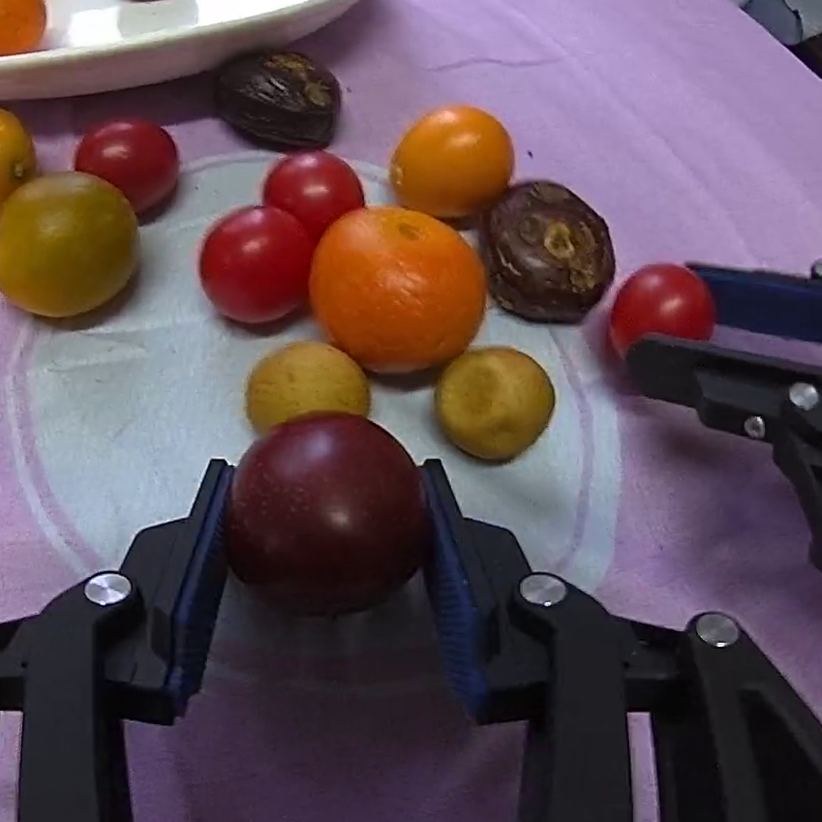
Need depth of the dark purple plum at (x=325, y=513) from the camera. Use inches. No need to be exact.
4
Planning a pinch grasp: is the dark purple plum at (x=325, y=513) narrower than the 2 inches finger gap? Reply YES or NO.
YES
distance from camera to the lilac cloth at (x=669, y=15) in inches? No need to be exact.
12
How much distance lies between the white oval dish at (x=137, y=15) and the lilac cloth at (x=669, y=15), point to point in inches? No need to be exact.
13
